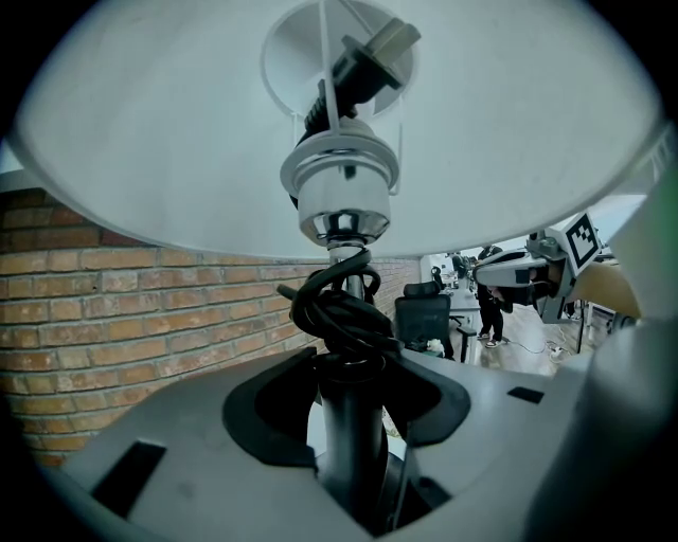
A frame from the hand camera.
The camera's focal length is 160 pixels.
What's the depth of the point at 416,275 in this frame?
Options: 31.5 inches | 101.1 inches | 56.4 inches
101.1 inches
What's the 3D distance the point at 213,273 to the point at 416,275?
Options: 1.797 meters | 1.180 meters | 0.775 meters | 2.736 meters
2.736 meters
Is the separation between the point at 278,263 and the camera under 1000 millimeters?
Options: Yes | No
Yes
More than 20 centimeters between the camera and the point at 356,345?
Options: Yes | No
No
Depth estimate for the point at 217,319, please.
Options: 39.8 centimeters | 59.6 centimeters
39.8 centimeters
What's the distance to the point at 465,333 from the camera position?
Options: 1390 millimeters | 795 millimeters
795 millimeters
